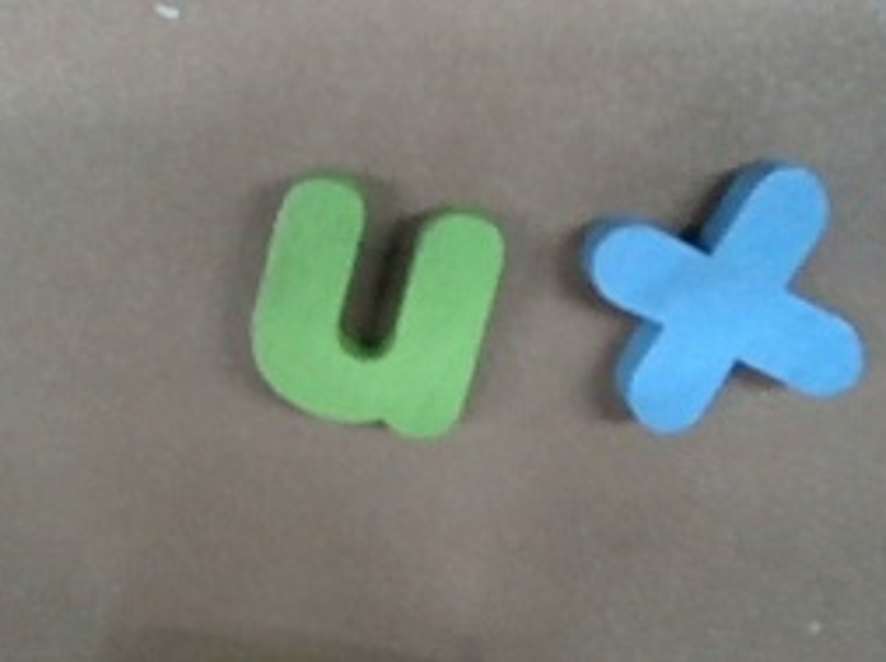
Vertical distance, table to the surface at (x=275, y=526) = 0.0 cm.
